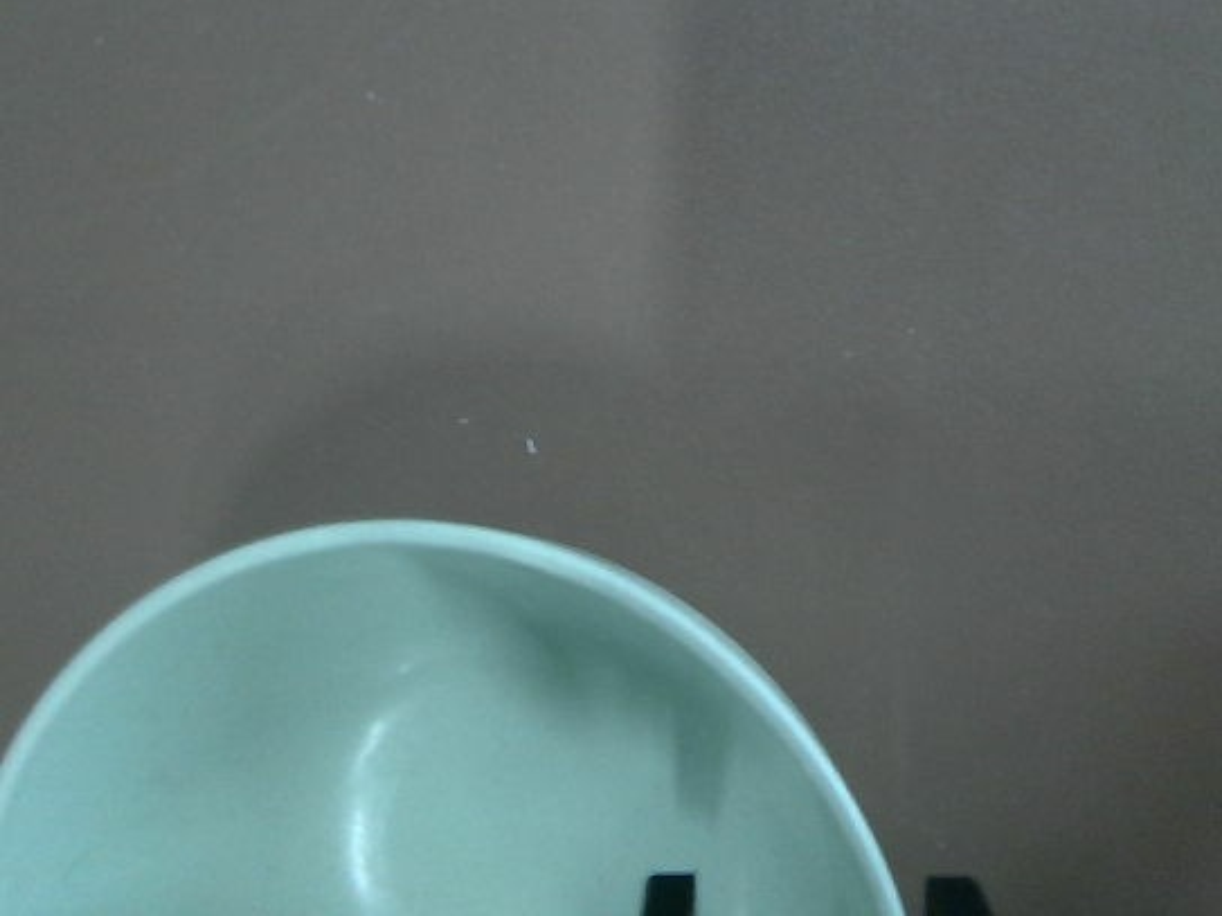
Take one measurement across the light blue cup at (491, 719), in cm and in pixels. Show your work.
Real size ≈ 10.5 cm
Edge pixels: (30, 719), (800, 719)
Size in pixels = 800 − 30 = 770 px
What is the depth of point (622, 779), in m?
0.18
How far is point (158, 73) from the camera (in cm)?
20.1
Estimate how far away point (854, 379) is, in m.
0.18
